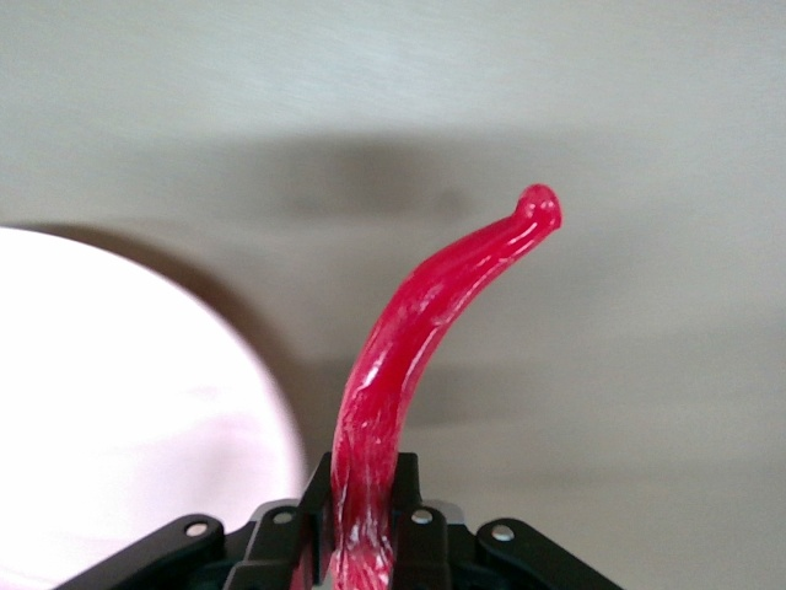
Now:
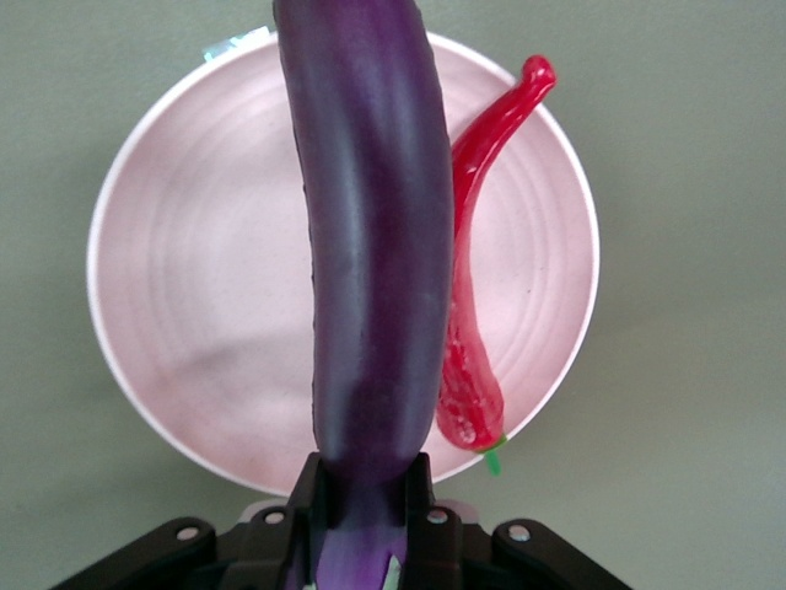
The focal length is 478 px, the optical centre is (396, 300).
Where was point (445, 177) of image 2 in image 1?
moved
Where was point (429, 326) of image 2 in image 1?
moved
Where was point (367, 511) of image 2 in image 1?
moved
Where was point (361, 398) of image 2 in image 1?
moved
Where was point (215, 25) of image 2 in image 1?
out of view
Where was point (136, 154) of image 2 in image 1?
out of view
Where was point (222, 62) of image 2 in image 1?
out of view
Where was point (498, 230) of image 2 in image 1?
[215, 413]
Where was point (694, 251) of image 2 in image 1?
[447, 465]
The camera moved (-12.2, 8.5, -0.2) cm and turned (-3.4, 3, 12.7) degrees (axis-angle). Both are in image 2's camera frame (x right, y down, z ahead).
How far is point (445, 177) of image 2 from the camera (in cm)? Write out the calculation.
Match in image 1: it moved, so can't triangulate
Estimated depth ≈ 11.2 cm
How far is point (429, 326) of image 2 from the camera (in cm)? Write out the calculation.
Match in image 1: it moved, so can't triangulate
Estimated depth ≈ 12.1 cm
